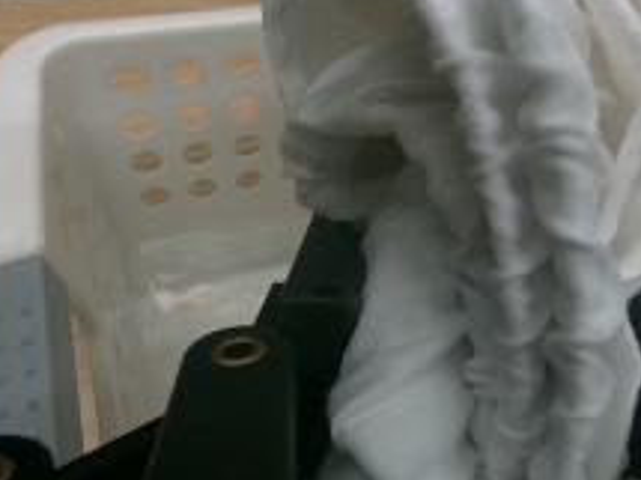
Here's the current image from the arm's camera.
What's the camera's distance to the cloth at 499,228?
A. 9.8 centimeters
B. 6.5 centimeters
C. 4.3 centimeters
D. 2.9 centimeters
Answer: B
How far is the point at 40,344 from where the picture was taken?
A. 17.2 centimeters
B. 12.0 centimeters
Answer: B
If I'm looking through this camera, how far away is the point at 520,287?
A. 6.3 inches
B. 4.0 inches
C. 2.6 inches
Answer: C
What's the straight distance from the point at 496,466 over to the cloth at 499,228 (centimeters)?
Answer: 2.8 centimeters
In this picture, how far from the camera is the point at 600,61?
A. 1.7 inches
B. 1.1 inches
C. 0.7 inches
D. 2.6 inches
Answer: D
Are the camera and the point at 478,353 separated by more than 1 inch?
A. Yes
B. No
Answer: A
